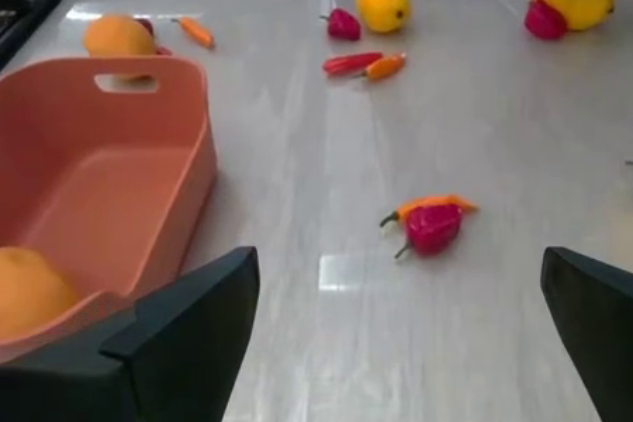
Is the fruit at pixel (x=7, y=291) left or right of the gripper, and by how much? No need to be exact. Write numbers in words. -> left by eighteen centimetres
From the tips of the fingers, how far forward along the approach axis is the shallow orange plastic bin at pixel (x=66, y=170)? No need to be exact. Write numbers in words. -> twenty-three centimetres
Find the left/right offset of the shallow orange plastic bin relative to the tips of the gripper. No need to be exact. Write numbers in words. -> left by twenty-three centimetres
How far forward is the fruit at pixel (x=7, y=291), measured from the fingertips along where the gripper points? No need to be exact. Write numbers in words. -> nine centimetres
